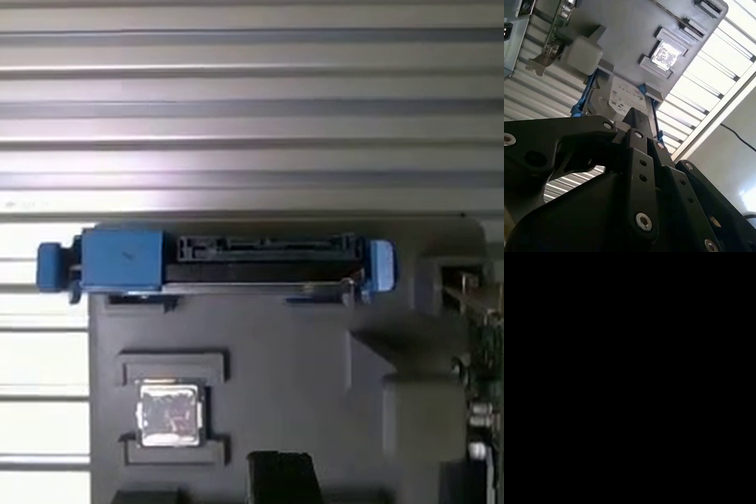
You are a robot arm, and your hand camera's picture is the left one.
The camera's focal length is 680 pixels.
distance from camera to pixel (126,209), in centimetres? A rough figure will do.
37 cm
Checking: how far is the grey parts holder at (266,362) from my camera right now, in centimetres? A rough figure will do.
36 cm
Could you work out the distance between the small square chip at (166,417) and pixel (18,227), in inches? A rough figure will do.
5 in
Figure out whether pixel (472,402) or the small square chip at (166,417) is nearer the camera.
pixel (472,402)
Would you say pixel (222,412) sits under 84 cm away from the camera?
yep
